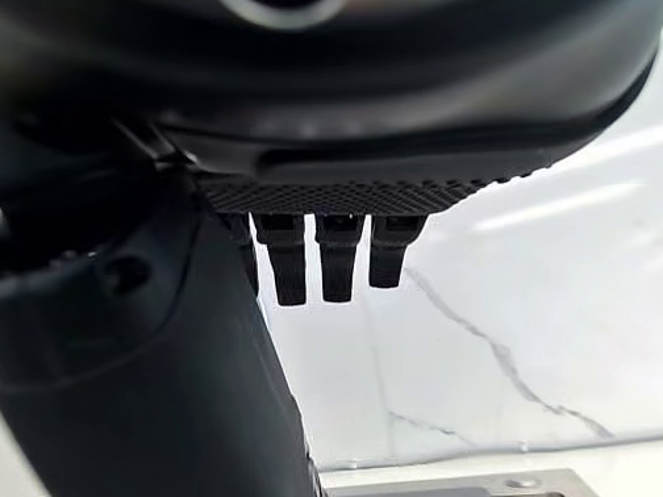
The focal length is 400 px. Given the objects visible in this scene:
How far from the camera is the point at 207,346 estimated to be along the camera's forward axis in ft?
0.198

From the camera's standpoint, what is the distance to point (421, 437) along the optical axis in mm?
494

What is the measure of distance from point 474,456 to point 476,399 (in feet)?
0.221

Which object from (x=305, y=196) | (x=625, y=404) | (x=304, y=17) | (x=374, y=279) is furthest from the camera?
(x=625, y=404)

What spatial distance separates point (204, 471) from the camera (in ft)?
0.196

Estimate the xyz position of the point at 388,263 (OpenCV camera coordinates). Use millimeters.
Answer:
(24, 6, 166)

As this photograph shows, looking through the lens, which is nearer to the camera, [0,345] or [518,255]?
[0,345]

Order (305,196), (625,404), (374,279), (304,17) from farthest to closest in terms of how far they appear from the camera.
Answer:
1. (625,404)
2. (374,279)
3. (305,196)
4. (304,17)

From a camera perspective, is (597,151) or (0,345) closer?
(0,345)

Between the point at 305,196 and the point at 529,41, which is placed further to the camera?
the point at 305,196

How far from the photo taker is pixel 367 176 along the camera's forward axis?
68 millimetres

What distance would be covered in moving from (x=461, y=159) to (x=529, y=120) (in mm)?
11

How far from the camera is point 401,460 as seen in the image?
19.59 inches

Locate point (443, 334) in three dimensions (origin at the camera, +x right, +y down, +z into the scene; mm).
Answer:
(144, 111, 504)

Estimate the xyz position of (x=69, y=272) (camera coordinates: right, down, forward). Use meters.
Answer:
(-0.031, 0.003, 0.047)

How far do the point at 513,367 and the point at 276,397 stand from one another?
1.547 feet

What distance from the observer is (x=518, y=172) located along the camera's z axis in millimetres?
69

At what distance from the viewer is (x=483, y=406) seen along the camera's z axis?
47.6 centimetres

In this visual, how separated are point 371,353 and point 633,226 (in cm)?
34.4

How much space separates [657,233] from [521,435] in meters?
0.276

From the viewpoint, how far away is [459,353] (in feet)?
1.622

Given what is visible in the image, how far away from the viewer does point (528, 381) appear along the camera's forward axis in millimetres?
465

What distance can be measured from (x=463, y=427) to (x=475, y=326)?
124mm
